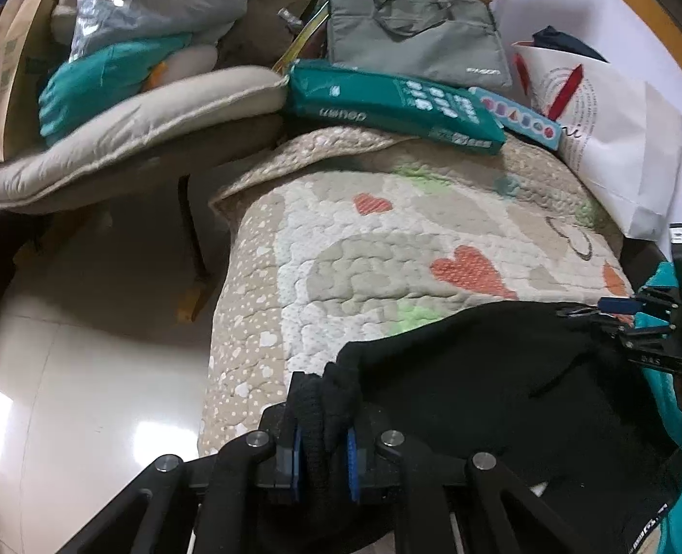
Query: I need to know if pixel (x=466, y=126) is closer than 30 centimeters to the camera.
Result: No.
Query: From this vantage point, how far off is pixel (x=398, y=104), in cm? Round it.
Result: It's 35 centimeters away.
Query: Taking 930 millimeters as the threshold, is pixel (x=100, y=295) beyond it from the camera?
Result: No.
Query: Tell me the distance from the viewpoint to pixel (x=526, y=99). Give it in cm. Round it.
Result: 47 centimeters from the camera.
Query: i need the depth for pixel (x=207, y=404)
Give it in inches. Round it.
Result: Somewhere near 9 inches.
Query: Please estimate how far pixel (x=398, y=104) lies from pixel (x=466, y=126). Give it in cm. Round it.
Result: Close to 10 centimeters.
